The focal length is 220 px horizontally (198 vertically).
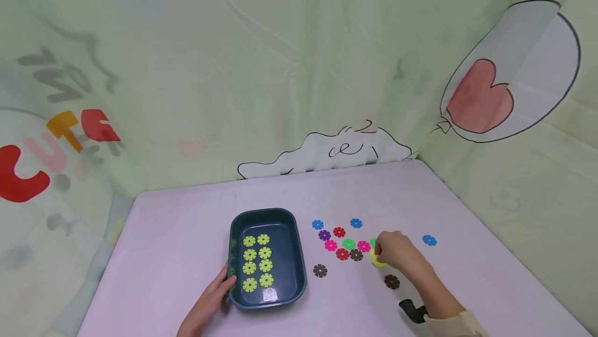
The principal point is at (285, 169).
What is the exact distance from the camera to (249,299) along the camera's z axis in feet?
1.57

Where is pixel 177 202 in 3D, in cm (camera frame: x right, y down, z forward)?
(-33.0, 11.1, 68.2)

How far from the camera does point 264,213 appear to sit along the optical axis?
24.23 inches

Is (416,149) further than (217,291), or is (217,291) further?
(416,149)

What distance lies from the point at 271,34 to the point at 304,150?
1.197 ft

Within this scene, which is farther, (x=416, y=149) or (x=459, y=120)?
(x=416, y=149)

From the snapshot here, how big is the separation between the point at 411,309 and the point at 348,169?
1.585 ft

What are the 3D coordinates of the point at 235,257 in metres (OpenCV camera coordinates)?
(-0.120, 0.234, 0.540)

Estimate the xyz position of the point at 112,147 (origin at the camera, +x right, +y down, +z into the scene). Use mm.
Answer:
(-459, -63, 593)

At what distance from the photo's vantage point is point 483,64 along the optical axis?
588 millimetres

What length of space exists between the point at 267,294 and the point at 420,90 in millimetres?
680

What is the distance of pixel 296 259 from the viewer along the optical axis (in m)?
0.55

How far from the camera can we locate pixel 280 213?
0.61m

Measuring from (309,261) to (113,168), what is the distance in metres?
0.59

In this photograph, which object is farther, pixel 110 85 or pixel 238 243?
pixel 238 243

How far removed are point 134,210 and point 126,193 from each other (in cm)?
5.9

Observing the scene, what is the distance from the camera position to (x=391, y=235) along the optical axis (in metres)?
0.45

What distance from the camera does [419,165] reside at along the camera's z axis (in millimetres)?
814

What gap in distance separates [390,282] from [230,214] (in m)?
0.44

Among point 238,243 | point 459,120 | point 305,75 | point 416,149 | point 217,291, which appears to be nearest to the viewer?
point 217,291

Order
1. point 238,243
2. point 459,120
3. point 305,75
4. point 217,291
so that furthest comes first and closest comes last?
point 459,120 → point 238,243 → point 305,75 → point 217,291

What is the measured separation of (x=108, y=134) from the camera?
1.838 feet

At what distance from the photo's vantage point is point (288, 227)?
0.60 m
